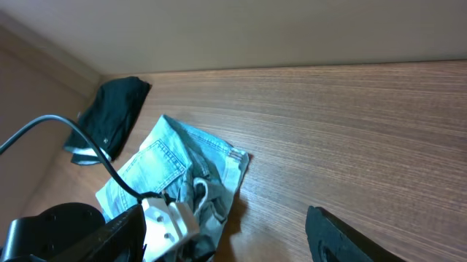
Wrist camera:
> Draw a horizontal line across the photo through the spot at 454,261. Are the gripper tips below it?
no
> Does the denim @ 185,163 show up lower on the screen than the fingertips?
no
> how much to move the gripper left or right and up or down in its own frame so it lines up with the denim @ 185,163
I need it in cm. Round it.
left: 8, then down: 15
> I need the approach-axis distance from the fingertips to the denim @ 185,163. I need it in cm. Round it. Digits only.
27
